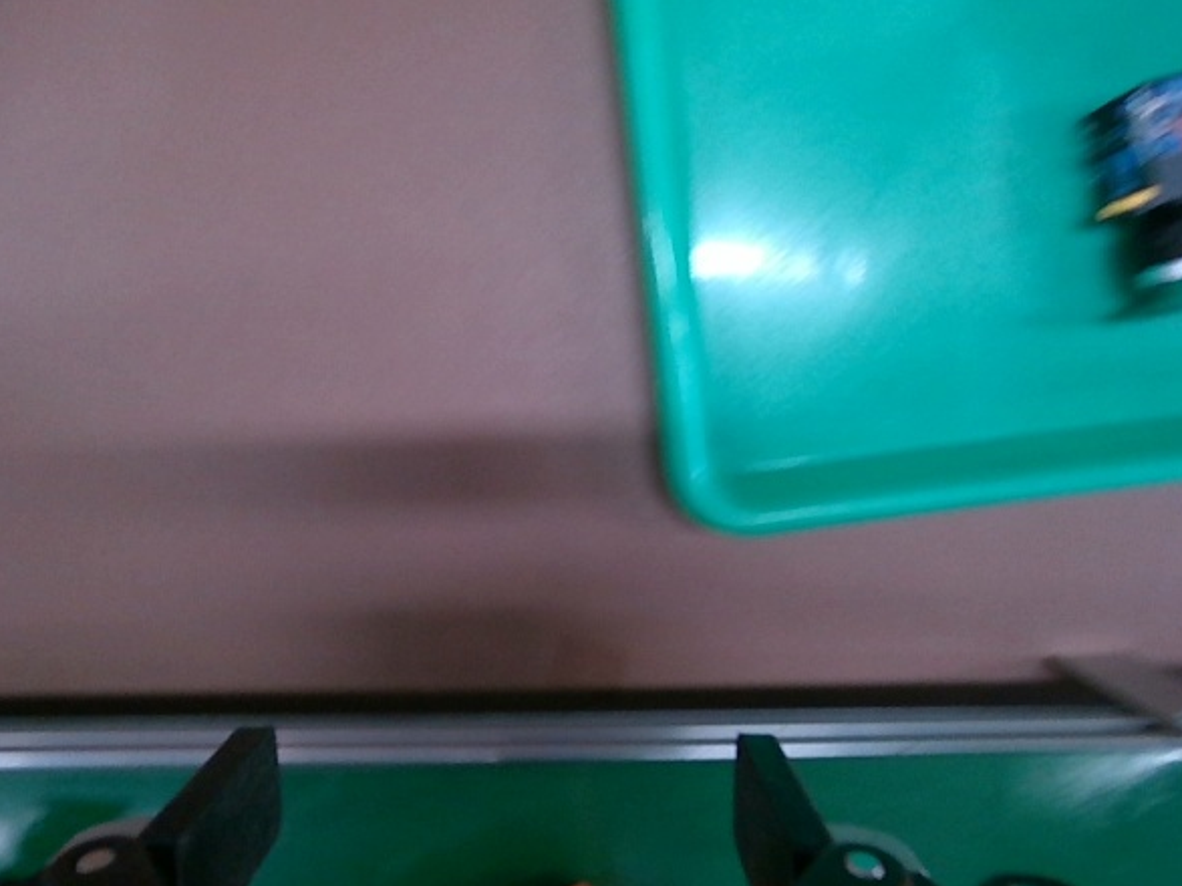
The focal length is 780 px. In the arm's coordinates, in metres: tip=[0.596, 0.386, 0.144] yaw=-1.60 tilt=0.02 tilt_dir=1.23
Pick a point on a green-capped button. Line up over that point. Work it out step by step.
Green-capped button: pixel (1152, 184)
Going straight down, the gripper lands at: (542, 579)
Gap right in the picture ≈ 0.210 m
Gap up in the picture ≈ 0.141 m
Picture right, in the arm's axes = (cos(yaw), sin(yaw)) = (cos(-1.60), sin(-1.60)) = (-0.029, -1.000)
Picture up, in the arm's axes = (-sin(yaw), cos(yaw)) = (1.000, -0.029)
Move = gap right × picture right + gap up × picture up = 0.210 × (-0.029, -1.000) + 0.141 × (1.000, -0.029) = (0.135, -0.214) m
Target = tip + move = (0.596, 0.386) + (0.135, -0.214) = (0.731, 0.172) m
Distance to move = √(0.135² + (-0.214)²) = 0.253 m
Lined up before moving (within 0.02 m)? 0.253 ≥ 0.02, so no
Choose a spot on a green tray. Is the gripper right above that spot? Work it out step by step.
Green tray: pixel (880, 246)
Going straight down, the gripper lands at: (542, 579)
Gap right in the picture ≈ 0.129 m
Gap up in the picture ≈ 0.127 m
Picture right, in the arm's axes = (cos(yaw), sin(yaw)) = (cos(-1.60), sin(-1.60)) = (-0.029, -1.000)
Picture up, in the arm's axes = (-sin(yaw), cos(yaw)) = (1.000, -0.029)
Move = gap right × picture right + gap up × picture up = 0.129 × (-0.029, -1.000) + 0.127 × (1.000, -0.029) = (0.123, -0.133) m
Target = tip + move = (0.596, 0.386) + (0.123, -0.133) = (0.719, 0.253) m
Distance to move = √(0.123² + (-0.133)²) = 0.181 m
Lined up (within 0.02 m)? 0.181 ≥ 0.02, so no
